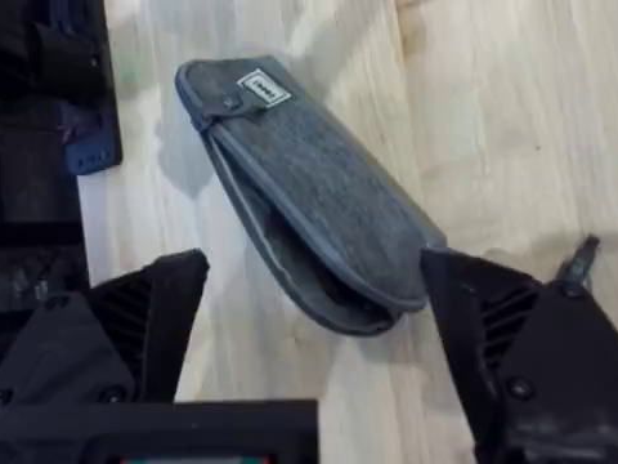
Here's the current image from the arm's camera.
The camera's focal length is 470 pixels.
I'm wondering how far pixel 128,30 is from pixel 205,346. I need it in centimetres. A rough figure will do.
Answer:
31
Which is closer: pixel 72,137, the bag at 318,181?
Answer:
bag at 318,181
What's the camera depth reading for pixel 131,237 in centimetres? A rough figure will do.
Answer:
46
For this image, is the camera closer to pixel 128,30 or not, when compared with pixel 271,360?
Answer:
No.
